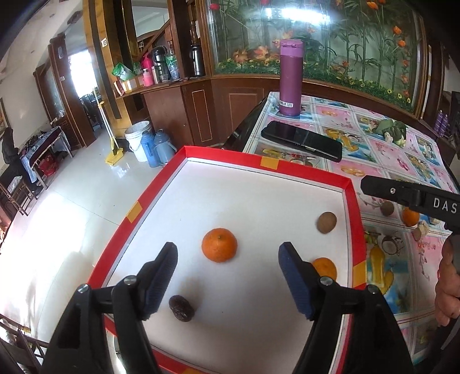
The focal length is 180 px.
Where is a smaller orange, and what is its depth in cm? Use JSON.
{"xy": [325, 266], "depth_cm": 13.4}
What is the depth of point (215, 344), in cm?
11.6
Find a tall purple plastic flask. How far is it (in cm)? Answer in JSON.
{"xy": [291, 53], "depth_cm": 30.5}
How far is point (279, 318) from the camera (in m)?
0.129
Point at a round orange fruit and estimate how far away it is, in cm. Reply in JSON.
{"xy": [219, 244], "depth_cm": 15.2}
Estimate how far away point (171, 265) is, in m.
0.100
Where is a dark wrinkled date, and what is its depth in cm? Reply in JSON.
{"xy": [182, 311], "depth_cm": 12.5}
